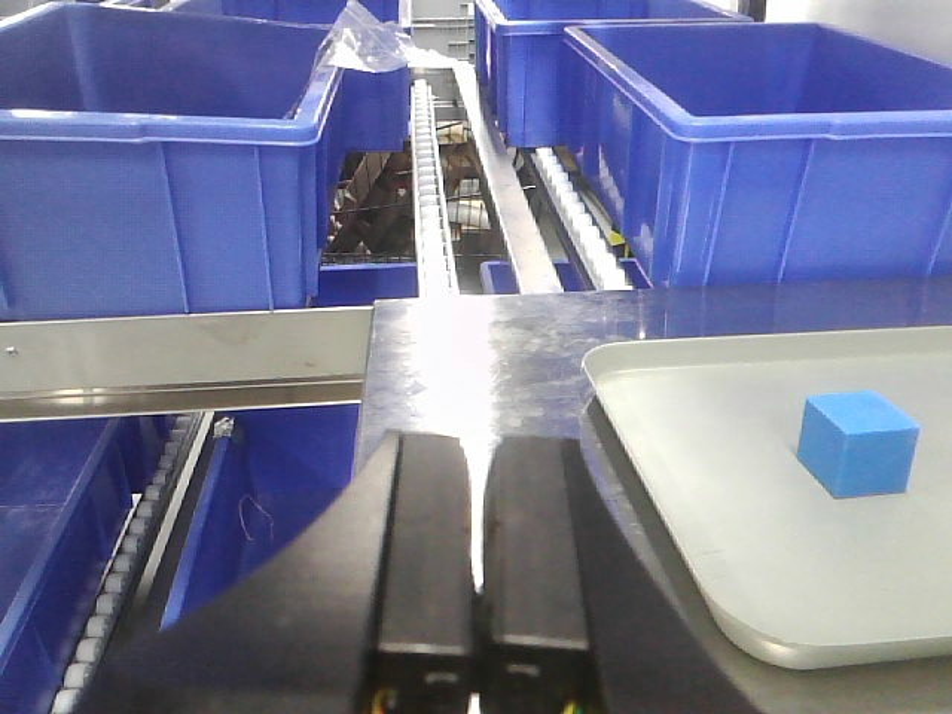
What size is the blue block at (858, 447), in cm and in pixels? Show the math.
Physical size ≈ 5.0 cm
Edges: (858, 391), (858, 496)
Size in the image = 496 − 391 = 105 px
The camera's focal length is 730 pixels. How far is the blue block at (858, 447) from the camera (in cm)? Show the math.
Distance from the camera = focal length × physical size ÷ size in the image = 730 × 5.0 ÷ 105 = 34.8 cm
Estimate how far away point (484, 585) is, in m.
0.086
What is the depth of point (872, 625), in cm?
27.4
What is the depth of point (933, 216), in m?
0.629
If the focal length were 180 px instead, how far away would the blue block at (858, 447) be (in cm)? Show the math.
Distance from the camera = focal length × physical size ÷ size in the image = 180 × 5.0 ÷ 105 = 8.6 cm
